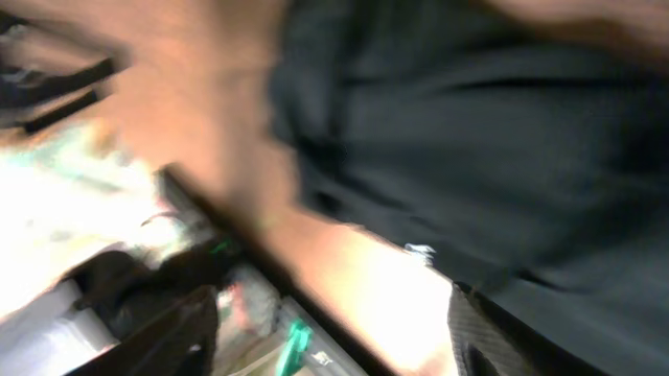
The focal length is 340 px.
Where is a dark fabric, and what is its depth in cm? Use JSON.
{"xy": [475, 132], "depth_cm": 16.6}
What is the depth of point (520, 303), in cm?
19.1
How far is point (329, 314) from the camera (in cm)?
33.3
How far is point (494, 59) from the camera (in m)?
0.156
